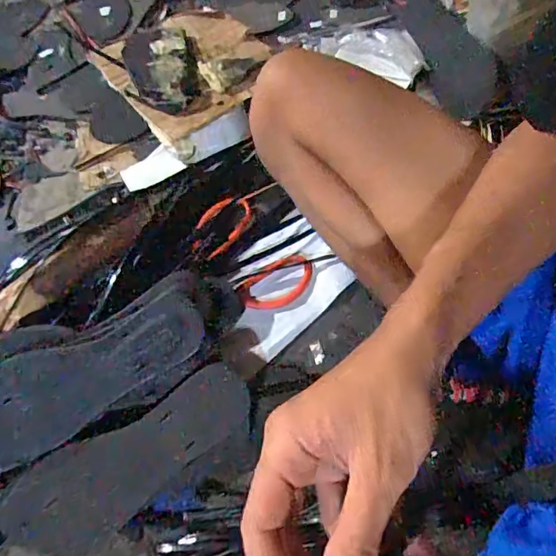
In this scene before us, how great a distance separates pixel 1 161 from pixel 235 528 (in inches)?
22.75

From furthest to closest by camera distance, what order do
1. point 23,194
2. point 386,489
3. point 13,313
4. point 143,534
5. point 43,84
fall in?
point 43,84 > point 23,194 > point 13,313 > point 143,534 > point 386,489

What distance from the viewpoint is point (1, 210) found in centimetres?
69.6

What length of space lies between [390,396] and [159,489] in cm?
36.9

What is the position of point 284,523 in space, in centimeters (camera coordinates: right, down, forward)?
(0.5, 11.1, 25.3)

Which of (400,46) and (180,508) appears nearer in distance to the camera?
(180,508)

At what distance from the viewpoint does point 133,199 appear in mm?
656

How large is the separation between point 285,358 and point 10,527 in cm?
29.6

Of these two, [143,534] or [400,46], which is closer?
[143,534]

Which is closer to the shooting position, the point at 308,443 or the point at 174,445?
the point at 308,443

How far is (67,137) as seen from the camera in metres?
0.736

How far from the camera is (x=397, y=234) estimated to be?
420 mm

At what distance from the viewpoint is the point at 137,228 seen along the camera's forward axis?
0.633 meters

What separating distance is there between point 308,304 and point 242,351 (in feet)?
0.300

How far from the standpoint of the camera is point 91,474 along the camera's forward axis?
0.553 meters

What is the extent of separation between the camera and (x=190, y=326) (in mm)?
587

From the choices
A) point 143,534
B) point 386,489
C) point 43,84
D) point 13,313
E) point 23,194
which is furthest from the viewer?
point 43,84

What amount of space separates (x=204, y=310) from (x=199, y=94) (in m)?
0.268

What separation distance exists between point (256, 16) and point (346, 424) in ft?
2.490

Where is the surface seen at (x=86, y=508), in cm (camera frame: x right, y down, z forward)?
(-18.1, 21.6, 54.9)

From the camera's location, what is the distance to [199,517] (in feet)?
1.759

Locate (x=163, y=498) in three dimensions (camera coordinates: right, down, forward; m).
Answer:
(-0.108, 0.210, 0.548)

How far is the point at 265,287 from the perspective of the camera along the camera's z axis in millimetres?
609
